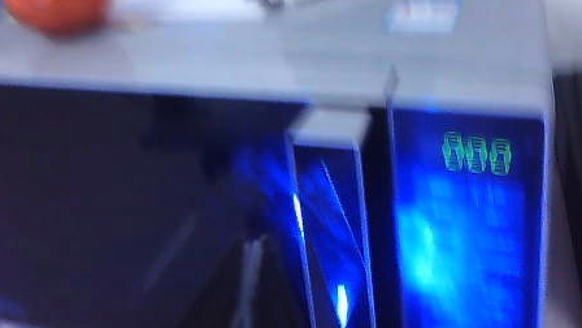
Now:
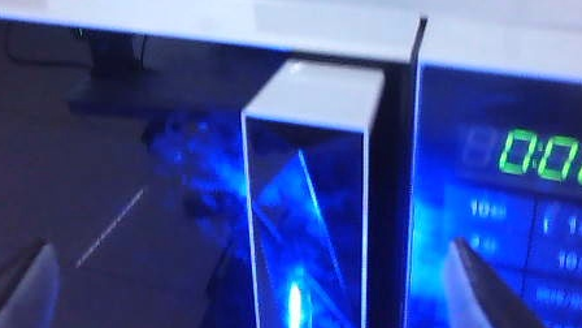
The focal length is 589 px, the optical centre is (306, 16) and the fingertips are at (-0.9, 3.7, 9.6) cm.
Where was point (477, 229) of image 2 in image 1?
[437, 205]
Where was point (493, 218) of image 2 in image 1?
[445, 197]
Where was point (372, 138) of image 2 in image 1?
[363, 153]
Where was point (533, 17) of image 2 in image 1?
[464, 68]
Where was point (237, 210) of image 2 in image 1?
[288, 205]
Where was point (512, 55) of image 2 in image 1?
[443, 95]
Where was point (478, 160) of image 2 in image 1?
[433, 162]
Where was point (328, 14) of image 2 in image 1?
[335, 74]
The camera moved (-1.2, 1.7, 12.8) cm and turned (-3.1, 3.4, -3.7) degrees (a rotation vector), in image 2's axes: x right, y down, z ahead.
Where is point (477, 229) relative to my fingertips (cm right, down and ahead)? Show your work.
Same point in image 1: (437, 205)
Lens distortion: small
Without the rotation = (437, 205) rotated by (3.1, -3.4, 3.7) degrees = (388, 175)
Disparity in x = 388 − 477 = -89 px
Pixels from centre = 388 − 306 = 82 px
Depth = (focal length × move right − pixels from centre × move ahead) ÷ disparity = (589 × (-1.2) − 82 × 12.8) ÷ (-89) = (-706.8 − 1049.6) ÷ (-89) = -1756.4 ÷ (-89) = 19.7 cm
Right of the camera = (x − centre x) × depth ÷ focal length = (477 − 306) × 19.7 ÷ 589 = 5.7 cm
Down from the camera = (y − centre y) × depth ÷ focal length = (229 − 16) × 19.7 ÷ 589 = 7.1 cm
From the fingertips = (right, down, depth) − fingertips = (5.7, 7.1, 19.7) − (-0.9, 3.7, 9.6) = (6.6, 3.4, 10.1) cm
Between the fingers? no
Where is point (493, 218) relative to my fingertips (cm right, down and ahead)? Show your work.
Same point in image 1: (445, 197)
Lens distortion: small
Without the rotation = (445, 197) rotated by (3.1, -3.4, 3.7) degrees = (396, 168)
Disparity in x = 396 − 493 = -97 px
Pixels from centre = 396 − 306 = 90 px
Depth = (focal length × move right − pixels from centre × move ahead) ÷ disparity = (589 × (-1.2) − 90 × 12.8) ÷ (-97) = (-706.8 − 1152) ÷ (-97) = -1858.8 ÷ (-97) = 19.2 cm
Right of the camera = (x − centre x) × depth ÷ focal length = (493 − 306) × 19.2 ÷ 589 = 6.1 cm
Down from the camera = (y − centre y) × depth ÷ focal length = (218 − 16) × 19.2 ÷ 589 = 6.6 cm
From the fingertips = (right, down, depth) − fingertips = (6.1, 6.6, 19.2) − (-0.9, 3.7, 9.6) = (7.0, 2.9, 9.6) cm
Between the fingers? no
